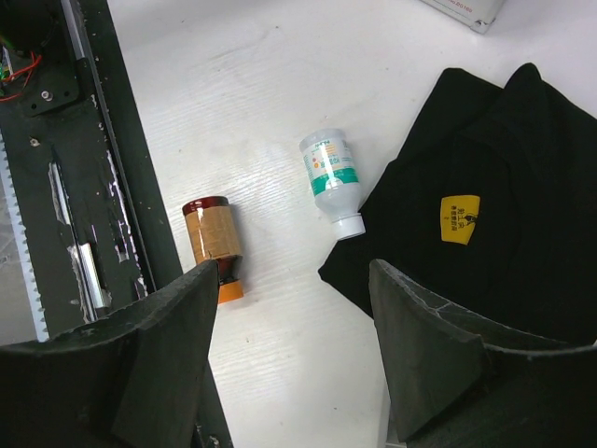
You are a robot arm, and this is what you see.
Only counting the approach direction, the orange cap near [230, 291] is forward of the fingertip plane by 8.3 cm.
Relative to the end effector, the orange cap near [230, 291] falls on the left.
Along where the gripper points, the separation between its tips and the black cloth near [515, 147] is 17.5 cm.
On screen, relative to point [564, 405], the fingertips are higher.
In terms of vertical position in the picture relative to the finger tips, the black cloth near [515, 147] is further up.
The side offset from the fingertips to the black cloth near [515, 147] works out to 19.6 cm right.
